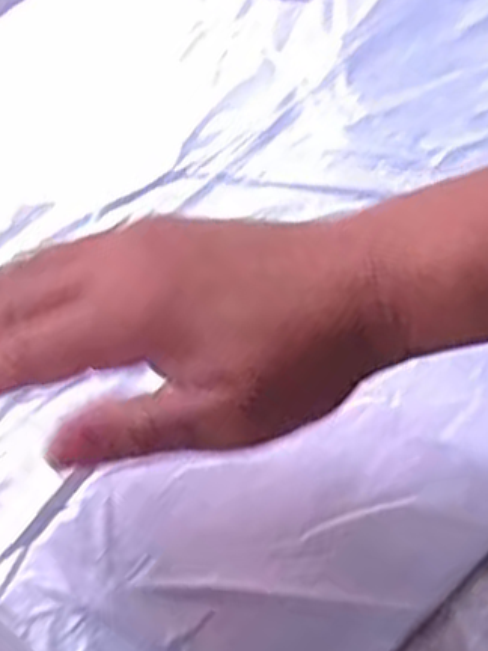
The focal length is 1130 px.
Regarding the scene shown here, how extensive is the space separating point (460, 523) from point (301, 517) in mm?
53

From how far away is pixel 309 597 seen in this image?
37.8cm

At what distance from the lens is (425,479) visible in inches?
15.51

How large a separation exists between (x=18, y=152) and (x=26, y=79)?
0.039 m

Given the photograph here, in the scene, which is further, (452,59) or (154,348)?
(452,59)

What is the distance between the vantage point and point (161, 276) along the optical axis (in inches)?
12.46

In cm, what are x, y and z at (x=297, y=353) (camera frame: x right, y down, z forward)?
(1.5, 0.7, 31.2)

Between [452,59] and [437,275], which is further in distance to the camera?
[452,59]

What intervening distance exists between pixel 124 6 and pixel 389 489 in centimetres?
24.8

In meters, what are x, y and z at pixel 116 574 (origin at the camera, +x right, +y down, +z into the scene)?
(-0.042, 0.082, 0.383)

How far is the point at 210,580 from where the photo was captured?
38.0 cm

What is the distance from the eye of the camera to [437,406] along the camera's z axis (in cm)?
40.7

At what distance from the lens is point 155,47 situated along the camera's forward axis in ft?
1.599

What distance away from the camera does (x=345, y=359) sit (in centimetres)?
31.7

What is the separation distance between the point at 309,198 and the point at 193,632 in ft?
0.565

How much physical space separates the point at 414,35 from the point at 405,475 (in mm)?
201

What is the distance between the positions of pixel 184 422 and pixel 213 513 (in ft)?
0.293

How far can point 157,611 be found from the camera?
1.235 ft

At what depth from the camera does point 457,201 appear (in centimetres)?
32.5

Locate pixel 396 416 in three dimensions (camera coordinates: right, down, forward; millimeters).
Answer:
(54, 32, 406)
